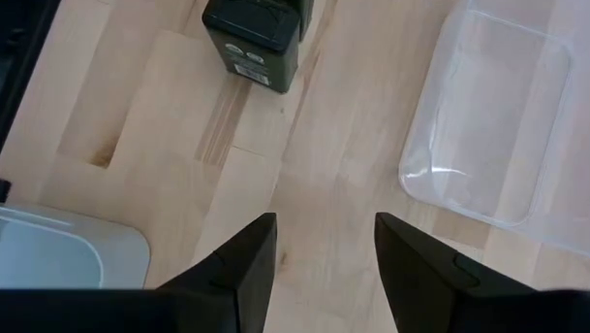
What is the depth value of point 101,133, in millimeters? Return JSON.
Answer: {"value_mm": 267}
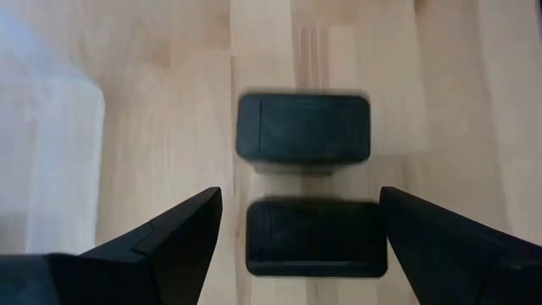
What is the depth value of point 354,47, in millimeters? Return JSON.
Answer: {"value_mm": 203}
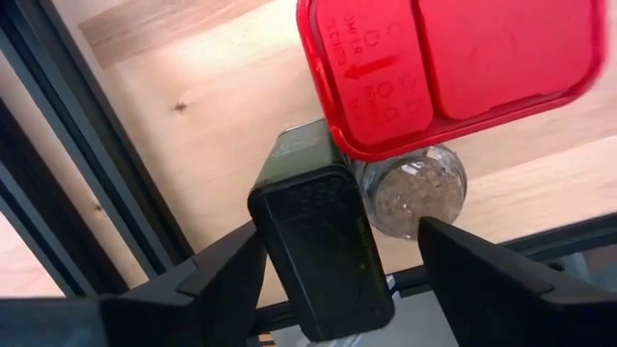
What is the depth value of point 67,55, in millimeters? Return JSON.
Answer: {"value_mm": 150}
